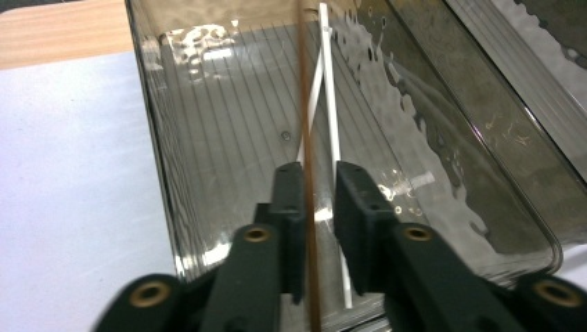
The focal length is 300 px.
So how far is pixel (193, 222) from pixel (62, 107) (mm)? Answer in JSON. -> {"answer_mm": 133}
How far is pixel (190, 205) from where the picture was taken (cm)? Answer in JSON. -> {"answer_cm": 19}
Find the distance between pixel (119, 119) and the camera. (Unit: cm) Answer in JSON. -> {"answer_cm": 22}
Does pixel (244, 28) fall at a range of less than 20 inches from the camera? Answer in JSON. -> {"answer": true}
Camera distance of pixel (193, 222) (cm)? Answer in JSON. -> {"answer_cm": 19}
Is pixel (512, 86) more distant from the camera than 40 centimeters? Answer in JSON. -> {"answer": false}
